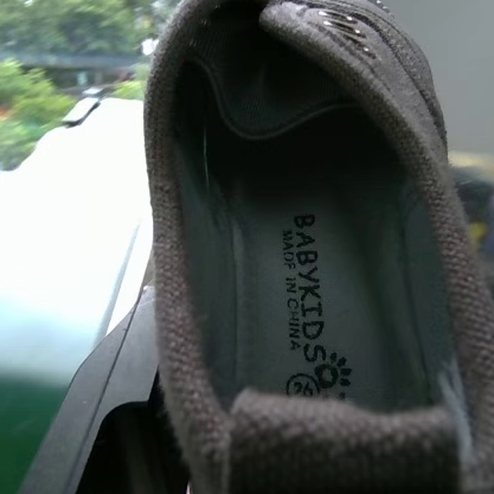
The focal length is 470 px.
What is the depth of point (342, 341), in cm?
10.1
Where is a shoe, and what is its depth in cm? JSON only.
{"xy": [339, 363], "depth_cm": 9.9}
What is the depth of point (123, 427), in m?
0.063
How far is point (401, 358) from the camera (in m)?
0.092
